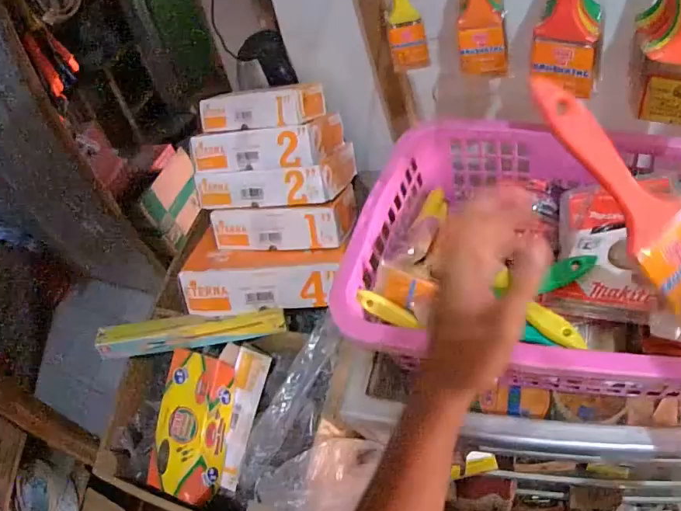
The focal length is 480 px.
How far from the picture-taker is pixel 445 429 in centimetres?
31.7

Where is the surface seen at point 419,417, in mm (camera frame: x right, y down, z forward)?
(51, 115, 325)

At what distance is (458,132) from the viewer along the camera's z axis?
0.603 m

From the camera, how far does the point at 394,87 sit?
2.209 feet

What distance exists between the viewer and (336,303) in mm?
468

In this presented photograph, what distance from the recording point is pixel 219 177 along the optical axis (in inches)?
28.78

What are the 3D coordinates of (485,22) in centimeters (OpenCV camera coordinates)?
(13.1, -23.7, 42.8)

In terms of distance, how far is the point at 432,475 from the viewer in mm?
327

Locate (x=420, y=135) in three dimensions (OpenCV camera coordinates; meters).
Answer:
(0.099, -0.153, 0.596)

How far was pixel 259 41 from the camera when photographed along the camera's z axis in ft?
2.548

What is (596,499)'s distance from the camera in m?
0.935

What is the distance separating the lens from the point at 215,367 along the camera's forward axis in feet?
2.033
